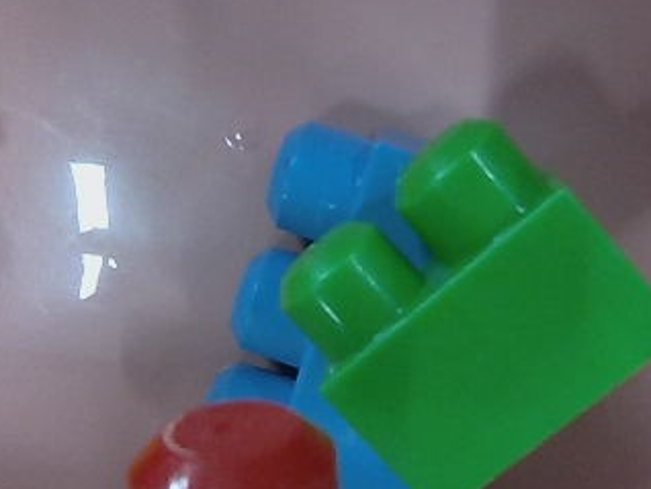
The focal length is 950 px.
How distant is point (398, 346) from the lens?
0.19 meters

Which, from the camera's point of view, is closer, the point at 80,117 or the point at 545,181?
the point at 545,181

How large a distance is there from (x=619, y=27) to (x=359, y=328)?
10.3 centimetres

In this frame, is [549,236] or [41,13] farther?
[41,13]

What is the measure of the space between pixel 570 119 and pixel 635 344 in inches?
2.93

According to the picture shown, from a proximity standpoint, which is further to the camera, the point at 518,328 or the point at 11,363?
the point at 11,363

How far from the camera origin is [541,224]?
0.593 feet

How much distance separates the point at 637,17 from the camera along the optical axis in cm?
23.1

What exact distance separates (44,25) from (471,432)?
0.15m

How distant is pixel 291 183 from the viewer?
0.722 ft

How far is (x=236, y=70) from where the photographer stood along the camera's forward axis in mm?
243

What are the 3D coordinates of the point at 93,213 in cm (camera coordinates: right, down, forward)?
(-6.1, -0.8, 25.5)

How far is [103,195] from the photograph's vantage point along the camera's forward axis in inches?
9.97

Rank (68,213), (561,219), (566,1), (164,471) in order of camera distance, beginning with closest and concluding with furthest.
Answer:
(164,471) < (561,219) < (566,1) < (68,213)

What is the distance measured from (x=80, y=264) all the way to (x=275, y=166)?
2.59 inches

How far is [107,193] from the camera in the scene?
0.25 meters

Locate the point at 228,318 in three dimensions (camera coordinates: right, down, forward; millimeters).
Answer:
(-26, 20, 257)

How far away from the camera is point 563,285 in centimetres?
18.3

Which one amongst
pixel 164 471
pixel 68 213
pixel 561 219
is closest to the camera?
pixel 164 471

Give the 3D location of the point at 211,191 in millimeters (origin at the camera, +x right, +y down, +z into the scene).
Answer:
(-29, -14, 250)

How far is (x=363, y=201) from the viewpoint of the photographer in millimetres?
214

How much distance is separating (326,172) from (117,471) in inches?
4.42

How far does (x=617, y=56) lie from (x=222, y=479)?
0.518 feet
